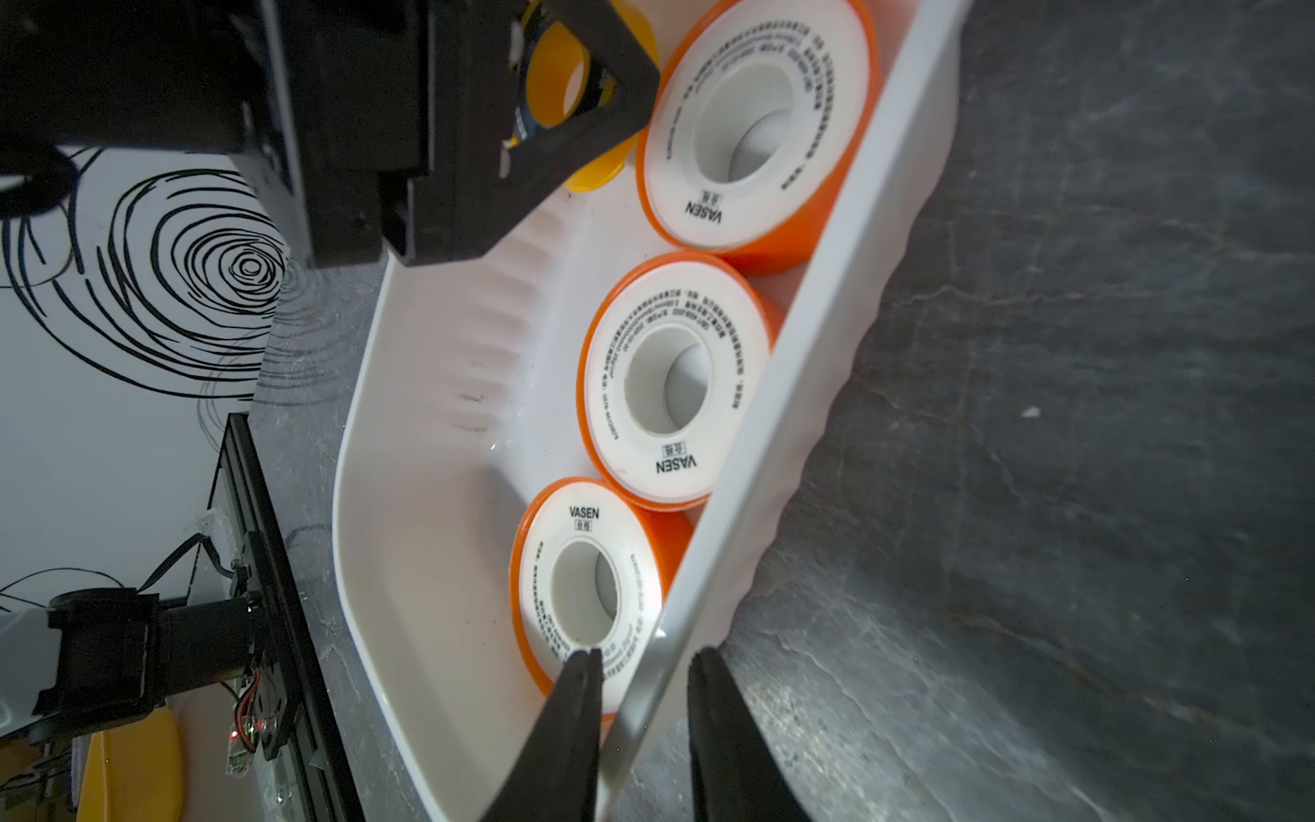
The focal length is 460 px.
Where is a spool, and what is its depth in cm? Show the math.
Pixel: (682, 332)
Endpoints: (616, 489), (716, 258)
Size in pixels = √((716 - 616)² + (489 - 258)²) = 252 px
Actual size ≈ 7.2 cm
Depth = focal length · actual size / size in pixels = 460 · 7.2 / 252 = 13.1 cm
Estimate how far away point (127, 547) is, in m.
0.590
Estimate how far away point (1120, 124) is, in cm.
10.1
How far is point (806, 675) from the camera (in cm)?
13.1
